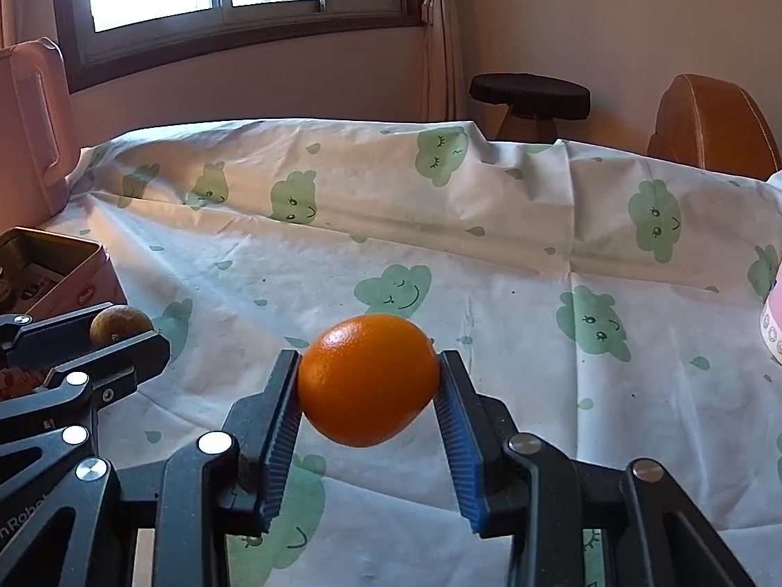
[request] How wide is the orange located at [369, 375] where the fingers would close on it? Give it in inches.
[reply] roughly 1.5 in
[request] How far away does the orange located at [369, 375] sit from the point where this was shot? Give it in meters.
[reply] Around 0.100 m.
